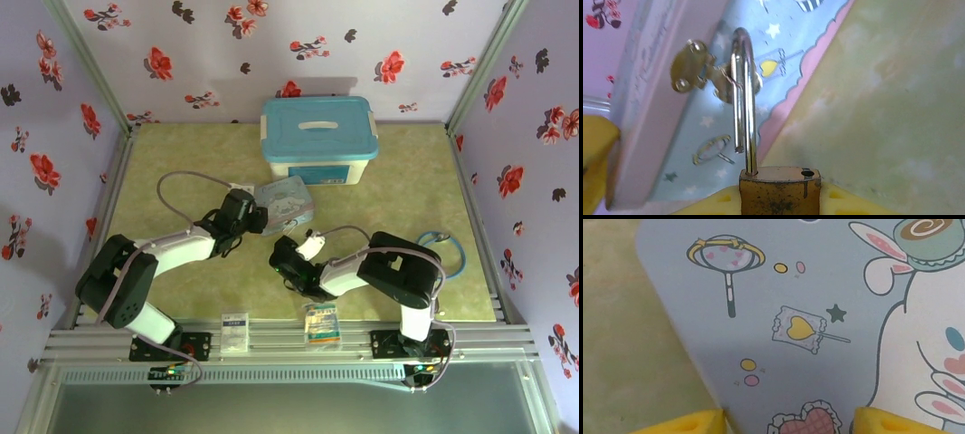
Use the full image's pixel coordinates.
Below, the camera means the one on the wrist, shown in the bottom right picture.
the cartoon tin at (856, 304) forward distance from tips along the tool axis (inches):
1.0
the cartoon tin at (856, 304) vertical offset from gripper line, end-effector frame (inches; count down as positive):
-0.7
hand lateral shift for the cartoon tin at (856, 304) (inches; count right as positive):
0.8
